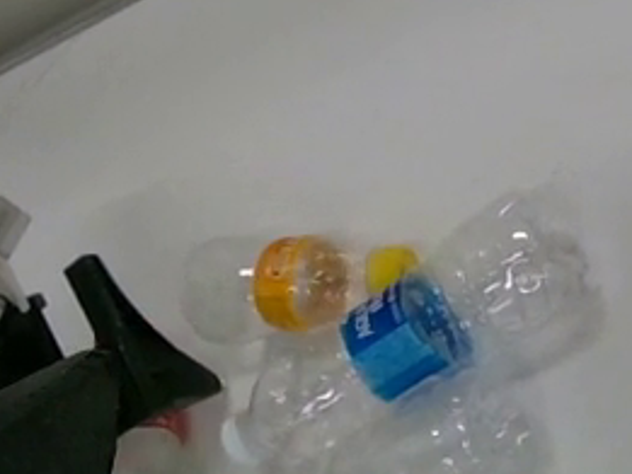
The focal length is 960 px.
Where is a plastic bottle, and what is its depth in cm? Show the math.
Position in the image: (248, 288)
Endpoints: (297, 238), (300, 330)
Apparent size = sqrt((300 - 297)^2 + (330 - 238)^2) = 92 px
Physical size: about 5.3 cm
Distance = focal length * physical size / apparent size = 960 * 5.3 / 92 = 55.3 cm
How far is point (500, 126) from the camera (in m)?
0.56
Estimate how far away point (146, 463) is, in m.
0.57
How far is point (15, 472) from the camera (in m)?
0.11
